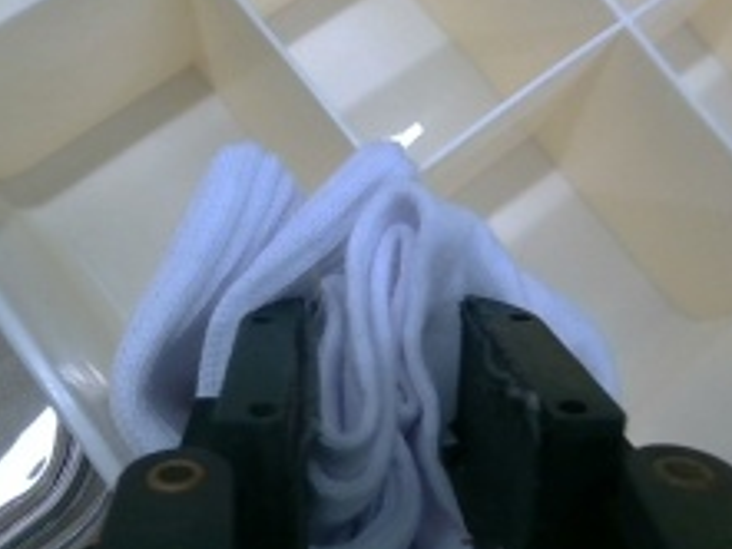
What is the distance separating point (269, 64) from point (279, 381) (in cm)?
7.8

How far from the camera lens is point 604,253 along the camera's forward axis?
178 millimetres

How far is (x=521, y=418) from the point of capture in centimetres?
7.5

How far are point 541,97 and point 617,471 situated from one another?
0.306 feet

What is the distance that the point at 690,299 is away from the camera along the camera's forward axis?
0.558 feet

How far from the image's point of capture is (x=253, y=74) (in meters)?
0.14

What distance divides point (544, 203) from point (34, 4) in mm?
119

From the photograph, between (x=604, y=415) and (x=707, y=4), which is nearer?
(x=604, y=415)

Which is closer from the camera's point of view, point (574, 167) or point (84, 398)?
point (84, 398)

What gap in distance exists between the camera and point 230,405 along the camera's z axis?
7.2 cm

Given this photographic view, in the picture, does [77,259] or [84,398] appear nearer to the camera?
[84,398]

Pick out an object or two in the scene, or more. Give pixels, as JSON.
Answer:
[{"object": "folded white sock", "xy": [372, 243]}]

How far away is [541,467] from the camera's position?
72 millimetres

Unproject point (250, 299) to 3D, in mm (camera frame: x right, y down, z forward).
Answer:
(-15, 3, 92)

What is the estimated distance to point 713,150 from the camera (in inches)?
5.44

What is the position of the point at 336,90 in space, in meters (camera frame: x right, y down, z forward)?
(-0.008, -0.045, 0.179)

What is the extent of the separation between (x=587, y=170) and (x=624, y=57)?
35mm

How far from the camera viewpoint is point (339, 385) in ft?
0.29
